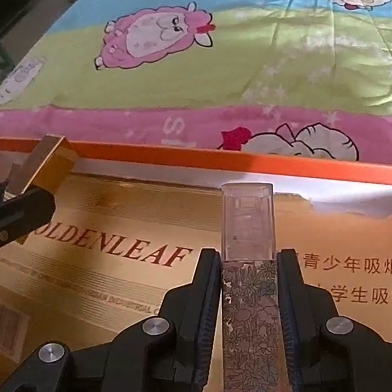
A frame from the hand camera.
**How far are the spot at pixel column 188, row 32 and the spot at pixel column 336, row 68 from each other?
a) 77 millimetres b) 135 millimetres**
b

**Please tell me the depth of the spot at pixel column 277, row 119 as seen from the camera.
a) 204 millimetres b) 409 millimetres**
a

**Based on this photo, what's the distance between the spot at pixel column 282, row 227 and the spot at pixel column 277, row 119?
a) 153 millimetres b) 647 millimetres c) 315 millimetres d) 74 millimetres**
d

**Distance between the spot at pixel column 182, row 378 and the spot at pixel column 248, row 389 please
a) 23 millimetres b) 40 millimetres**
b

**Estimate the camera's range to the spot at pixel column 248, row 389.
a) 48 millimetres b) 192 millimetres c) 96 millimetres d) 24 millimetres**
c

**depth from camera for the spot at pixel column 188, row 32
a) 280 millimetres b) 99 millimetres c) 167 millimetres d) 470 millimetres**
a

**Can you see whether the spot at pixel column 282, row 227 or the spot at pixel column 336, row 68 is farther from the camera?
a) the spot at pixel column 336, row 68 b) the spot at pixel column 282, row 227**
a

